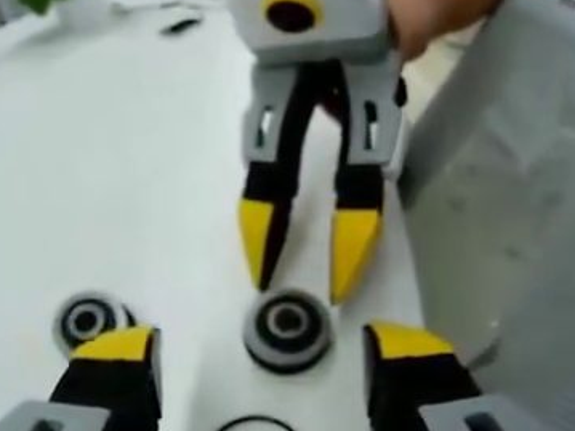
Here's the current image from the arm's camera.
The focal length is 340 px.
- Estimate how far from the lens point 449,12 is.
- Depth: 20.7 centimetres.
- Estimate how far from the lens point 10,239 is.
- Depth: 18.6 centimetres.
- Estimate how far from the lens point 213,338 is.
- Depth: 16.5 centimetres.
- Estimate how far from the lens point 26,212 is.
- Depth: 20.8 centimetres.
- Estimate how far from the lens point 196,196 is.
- Depth: 23.9 centimetres.
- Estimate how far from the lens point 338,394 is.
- Depth: 14.9 centimetres.
